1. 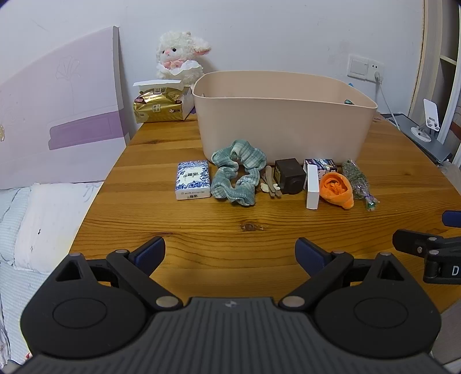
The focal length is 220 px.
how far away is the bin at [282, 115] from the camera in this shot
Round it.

About 28 cm

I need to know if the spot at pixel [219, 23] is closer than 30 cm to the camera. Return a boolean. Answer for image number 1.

False

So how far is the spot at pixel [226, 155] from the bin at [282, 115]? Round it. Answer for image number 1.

About 9 cm

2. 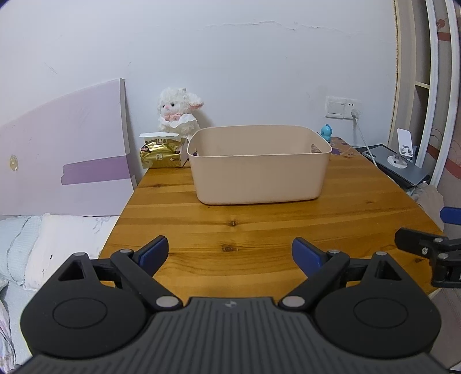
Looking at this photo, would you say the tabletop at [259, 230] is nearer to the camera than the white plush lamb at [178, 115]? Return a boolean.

True

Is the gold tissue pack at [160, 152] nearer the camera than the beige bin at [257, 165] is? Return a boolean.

False

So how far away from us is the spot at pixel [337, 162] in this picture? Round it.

About 64 cm

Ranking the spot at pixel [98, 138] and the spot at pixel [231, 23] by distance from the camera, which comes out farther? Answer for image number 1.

The spot at pixel [98, 138]

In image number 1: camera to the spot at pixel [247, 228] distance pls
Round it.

About 26 cm

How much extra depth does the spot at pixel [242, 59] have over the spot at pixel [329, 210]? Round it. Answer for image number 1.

About 35 cm

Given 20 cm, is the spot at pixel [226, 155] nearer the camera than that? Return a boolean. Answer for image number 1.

False

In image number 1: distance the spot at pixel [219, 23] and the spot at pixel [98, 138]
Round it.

About 56 cm

